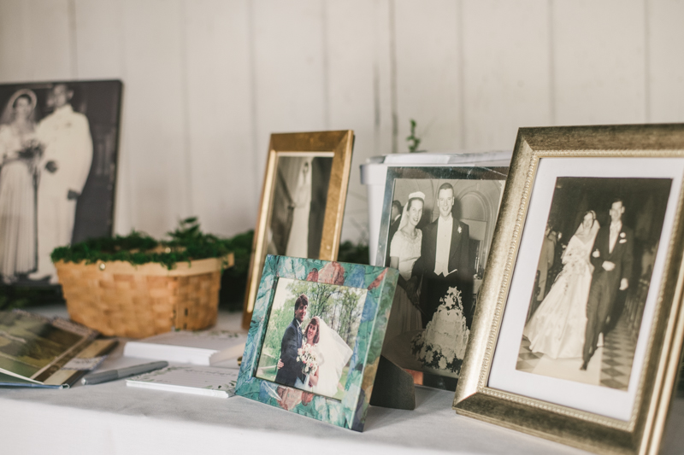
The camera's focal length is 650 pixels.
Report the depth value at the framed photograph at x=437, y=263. 67.1 cm
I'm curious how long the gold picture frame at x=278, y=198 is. 26.5 cm
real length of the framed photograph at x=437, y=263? 22.6 cm
